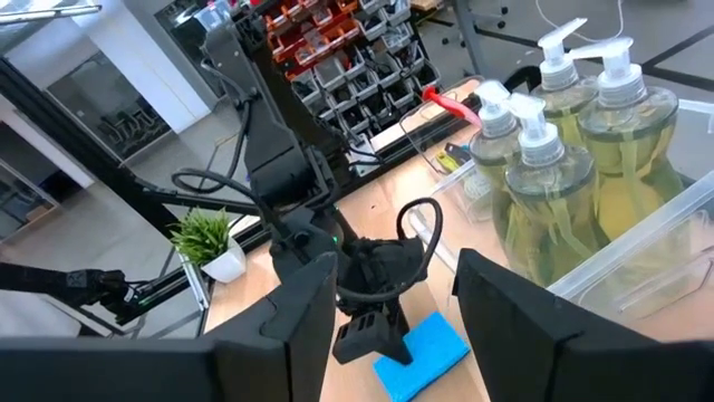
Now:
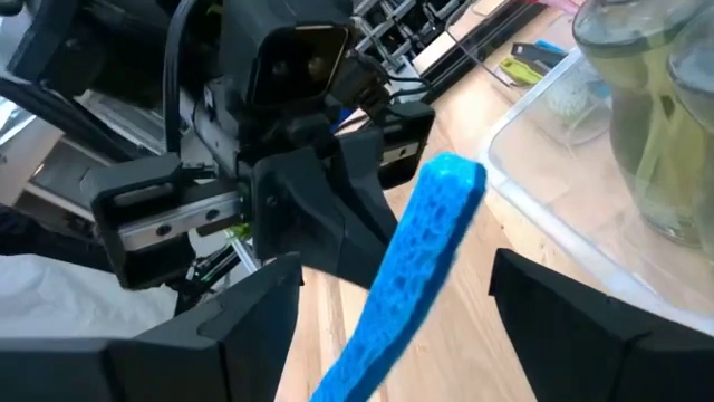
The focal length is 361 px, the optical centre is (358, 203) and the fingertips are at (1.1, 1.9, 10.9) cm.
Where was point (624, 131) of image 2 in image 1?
[498, 212]
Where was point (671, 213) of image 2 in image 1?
[523, 268]
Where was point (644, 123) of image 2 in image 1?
[507, 209]
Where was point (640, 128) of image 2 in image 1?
[506, 212]
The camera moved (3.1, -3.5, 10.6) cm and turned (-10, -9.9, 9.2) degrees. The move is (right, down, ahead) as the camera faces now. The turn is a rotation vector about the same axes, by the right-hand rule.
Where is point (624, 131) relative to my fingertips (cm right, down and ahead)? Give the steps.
Match in image 1: (498, 212)
Lens distortion: small
Without the rotation = (498, 212) rotated by (10, 9.9, -9.2) degrees = (573, 116)
Shift in x = 573 - 624 = -51 px
Pixels from centre = 573 - 358 = 215 px
Depth = (focal length × move right - pixels from centre × move ahead) / shift = (361 × 3.1 - 215 × 10.6) / (-51) = (1119.1 - 2279) / (-51) = -1159.9 / (-51) = 22.7 cm
Right of the camera ≈ 17.0 cm
Down from the camera ≈ -4.6 cm
From the fingertips = (right, down, depth) - fingertips = (17.0, -4.6, 22.7) - (1.1, 1.9, 10.9) = (15.9, -6.5, 11.8) cm
Between the fingers? no
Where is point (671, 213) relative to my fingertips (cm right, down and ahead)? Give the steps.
Match in image 1: (523, 268)
Lens distortion: small
Without the rotation = (523, 268) rotated by (10, 9.9, -9.2) degrees = (608, 173)
Shift in x = 608 - 671 = -63 px
Pixels from centre = 608 - 358 = 250 px
Depth = (focal length × move right - pixels from centre × move ahead) / shift = (361 × 3.1 - 250 × 10.6) / (-63) = (1119.1 - 2650) / (-63) = -1530.9 / (-63) = 24.3 cm
Right of the camera ≈ 21.4 cm
Down from the camera ≈ 0.7 cm
From the fingertips = (right, down, depth) - fingertips = (21.4, 0.7, 24.3) - (1.1, 1.9, 10.9) = (20.3, -1.2, 13.4) cm
Between the fingers? no
